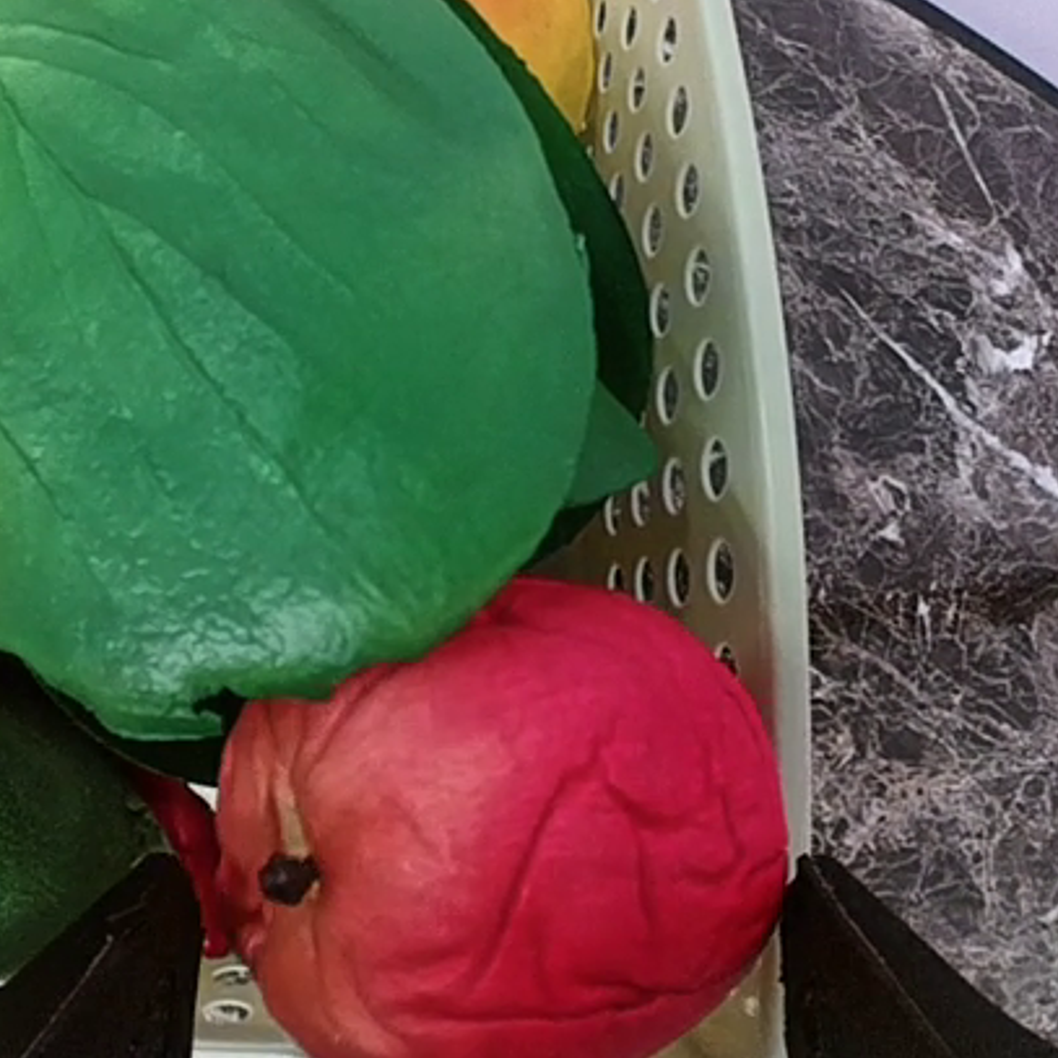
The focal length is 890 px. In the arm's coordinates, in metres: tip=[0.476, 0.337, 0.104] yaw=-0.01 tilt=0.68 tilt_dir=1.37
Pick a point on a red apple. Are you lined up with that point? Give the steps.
Red apple: pixel (503, 864)
Where the gripper would land if lowered straight down: (490, 908)
Offset right in the image ≈ -0.002 m
Offset up in the image ≈ 0.012 m
Image right, in the arm's axes = (cos(yaw), sin(yaw)) = (cos(-0.01), sin(-0.01)) = (1.000, -0.010)
Image up, in the arm's axes = (-sin(yaw), cos(yaw)) = (0.010, 1.000)
Move = offset right * image right + offset up * image up = -0.002 * (1.000, -0.010) + 0.012 * (0.010, 1.000) = (-0.002, 0.012) m
New position = tip + move = (0.476, 0.337) + (-0.002, 0.012) = (0.474, 0.349) m
Length of the move = sqrt((-0.002)^2 + 0.012^2) = 0.012 m
Lined up (within 0.02 m)? 0.012 < 0.02, so yes
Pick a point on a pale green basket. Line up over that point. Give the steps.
Pale green basket: pixel (705, 539)
Where the gripper would land if lowered straight down: (490, 908)
Offset right in the image ≈ 0.036 m
Offset up in the image ≈ 0.046 m
Image right, in the arm's axes = (cos(yaw), sin(yaw)) = (cos(-0.01), sin(-0.01)) = (1.000, -0.010)
Image up, in the arm's axes = (-sin(yaw), cos(yaw)) = (0.010, 1.000)
Move = offset right * image right + offset up * image up = 0.036 * (1.000, -0.010) + 0.046 * (0.010, 1.000) = (0.036, 0.046) m
New position = tip + move = (0.476, 0.337) + (0.036, 0.046) = (0.512, 0.383) m
Length of the move = sqrt(0.036^2 + 0.046^2) = 0.058 m
Already lined up (within 0.02 m)? 0.058 >= 0.02, so no
